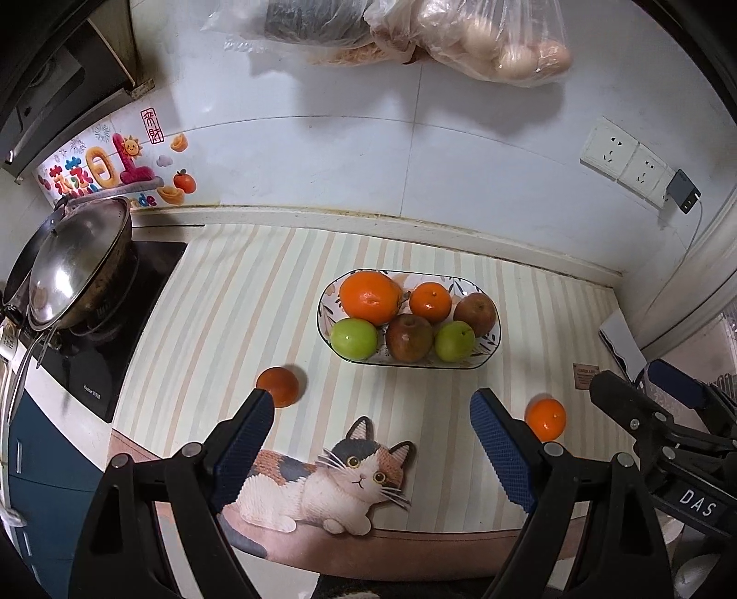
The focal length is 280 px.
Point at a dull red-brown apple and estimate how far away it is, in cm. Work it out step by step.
Location: (475, 314)
Edge pixels: (460, 299), (494, 326)
Span in the image = √((494 − 460)² + (326 − 299)²) = 43 px
True span ≈ 6.1 cm
Depth = focal length × true span ÷ span in the image = 280 × 6.1 ÷ 43 = 39.7 cm
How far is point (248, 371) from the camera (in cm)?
37.6
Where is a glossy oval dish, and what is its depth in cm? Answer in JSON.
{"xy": [489, 355], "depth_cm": 37.4}
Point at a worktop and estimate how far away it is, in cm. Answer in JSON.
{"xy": [240, 295], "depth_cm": 44.0}
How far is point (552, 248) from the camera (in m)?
0.47
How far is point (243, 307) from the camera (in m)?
0.43
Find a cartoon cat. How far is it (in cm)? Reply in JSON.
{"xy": [341, 479], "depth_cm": 30.9}
